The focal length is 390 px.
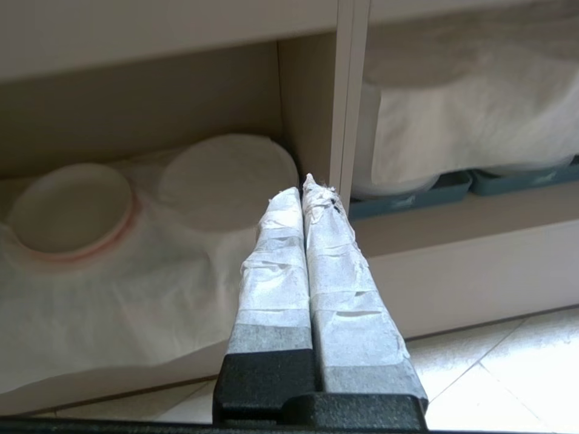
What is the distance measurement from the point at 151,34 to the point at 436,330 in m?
0.853

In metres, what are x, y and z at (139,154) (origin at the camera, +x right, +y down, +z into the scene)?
(-0.295, -0.122, 0.748)

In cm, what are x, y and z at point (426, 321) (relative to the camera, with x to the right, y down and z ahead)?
(29.7, 22.8, 86.5)

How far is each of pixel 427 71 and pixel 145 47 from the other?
39.4 cm

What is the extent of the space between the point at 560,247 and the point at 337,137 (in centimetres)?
56.1

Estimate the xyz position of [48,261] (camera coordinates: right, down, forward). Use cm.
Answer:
(-36.6, 6.7, 56.9)

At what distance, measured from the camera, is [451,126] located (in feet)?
1.917

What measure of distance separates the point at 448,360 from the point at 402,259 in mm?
405

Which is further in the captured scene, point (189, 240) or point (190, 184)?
point (190, 184)

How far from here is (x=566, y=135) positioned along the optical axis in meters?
0.646

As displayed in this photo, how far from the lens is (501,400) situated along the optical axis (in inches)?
34.06

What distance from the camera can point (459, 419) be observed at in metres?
0.839

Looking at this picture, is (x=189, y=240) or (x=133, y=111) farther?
(x=133, y=111)

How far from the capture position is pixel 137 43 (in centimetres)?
32.0

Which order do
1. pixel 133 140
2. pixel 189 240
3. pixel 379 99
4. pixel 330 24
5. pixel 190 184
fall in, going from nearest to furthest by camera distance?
pixel 330 24 → pixel 379 99 → pixel 189 240 → pixel 190 184 → pixel 133 140

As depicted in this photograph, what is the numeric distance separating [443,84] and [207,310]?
0.484m

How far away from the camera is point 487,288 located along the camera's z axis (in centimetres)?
80.5

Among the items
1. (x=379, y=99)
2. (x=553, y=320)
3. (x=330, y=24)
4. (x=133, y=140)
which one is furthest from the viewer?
(x=553, y=320)

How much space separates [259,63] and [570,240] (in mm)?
657

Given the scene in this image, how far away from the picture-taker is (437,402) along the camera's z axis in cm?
85.5

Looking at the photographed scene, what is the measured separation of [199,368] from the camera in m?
0.817

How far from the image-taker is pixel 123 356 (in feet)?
2.111

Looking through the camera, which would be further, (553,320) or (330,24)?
(553,320)
